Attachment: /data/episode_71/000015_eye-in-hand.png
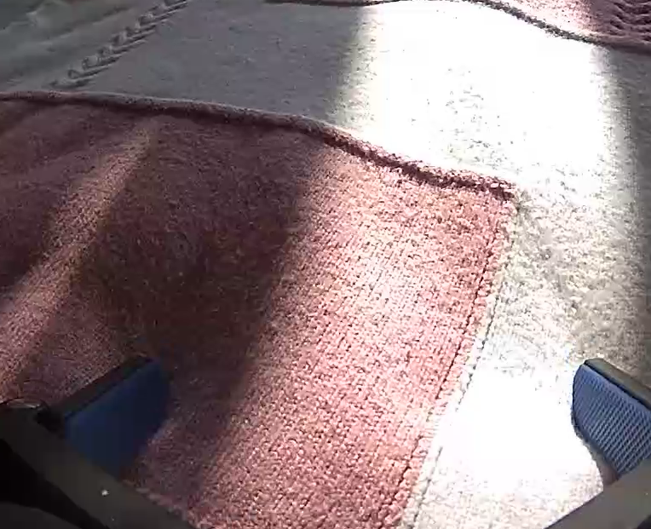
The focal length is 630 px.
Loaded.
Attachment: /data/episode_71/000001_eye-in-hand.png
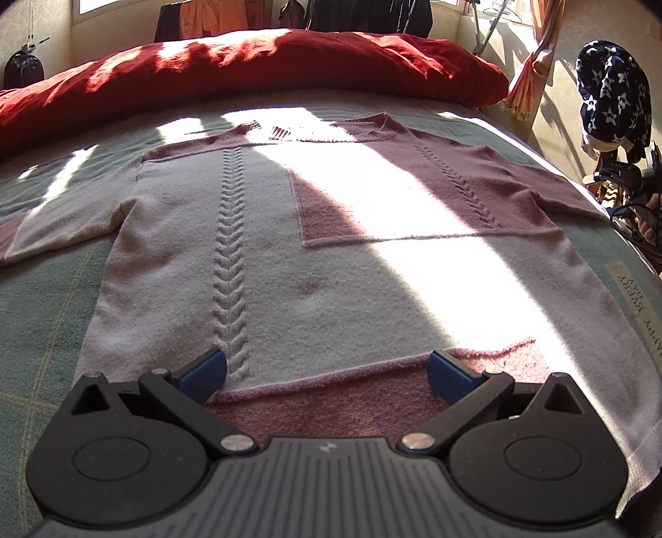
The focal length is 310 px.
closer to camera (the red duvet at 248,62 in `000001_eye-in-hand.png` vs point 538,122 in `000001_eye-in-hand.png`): The red duvet at 248,62 in `000001_eye-in-hand.png`
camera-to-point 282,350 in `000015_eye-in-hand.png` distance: 15.2 centimeters
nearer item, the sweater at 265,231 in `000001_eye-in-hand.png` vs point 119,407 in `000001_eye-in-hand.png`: Point 119,407 in `000001_eye-in-hand.png`
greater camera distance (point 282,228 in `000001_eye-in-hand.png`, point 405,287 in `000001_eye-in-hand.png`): Point 282,228 in `000001_eye-in-hand.png`
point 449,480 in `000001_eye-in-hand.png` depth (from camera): 4.6 centimeters
